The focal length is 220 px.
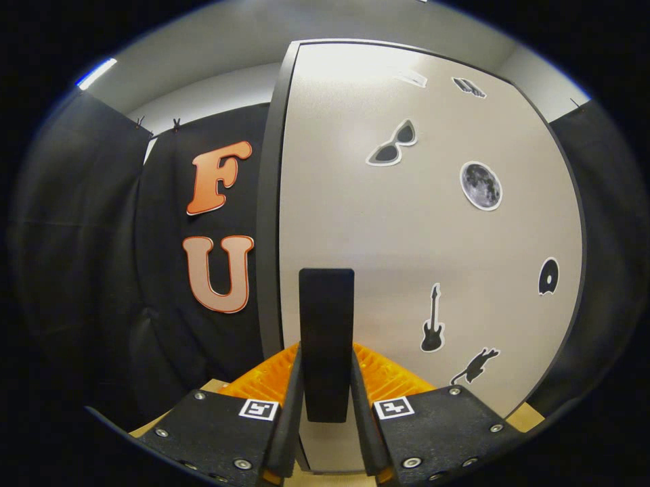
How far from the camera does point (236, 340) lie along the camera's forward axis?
63.4 cm

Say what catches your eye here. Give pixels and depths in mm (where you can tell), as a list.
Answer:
- dark upright door handle [326, 339]: 115 mm
- cat [474, 366]
- guitar [432, 328]
- moon [481, 185]: 138 mm
- pale shoe cabinet door [430, 237]
- disc [549, 276]

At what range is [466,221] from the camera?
139 mm

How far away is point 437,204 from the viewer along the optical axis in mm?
143

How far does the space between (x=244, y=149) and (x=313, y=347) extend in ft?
2.672

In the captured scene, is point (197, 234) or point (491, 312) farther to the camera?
point (197, 234)

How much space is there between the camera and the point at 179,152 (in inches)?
29.52

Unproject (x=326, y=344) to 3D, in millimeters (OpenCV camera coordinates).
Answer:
(0, 66, 115)

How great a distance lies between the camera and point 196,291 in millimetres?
661

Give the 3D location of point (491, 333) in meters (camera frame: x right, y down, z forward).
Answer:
(0.140, 0.085, 0.132)

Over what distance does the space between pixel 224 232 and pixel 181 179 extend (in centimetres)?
36.2

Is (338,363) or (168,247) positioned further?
(168,247)

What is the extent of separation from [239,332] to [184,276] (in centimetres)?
30.3

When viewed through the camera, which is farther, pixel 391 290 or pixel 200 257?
pixel 200 257

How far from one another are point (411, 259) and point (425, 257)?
0.035ft

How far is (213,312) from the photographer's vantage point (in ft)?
2.135

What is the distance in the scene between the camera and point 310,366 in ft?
0.371

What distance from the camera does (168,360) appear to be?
1.981 feet
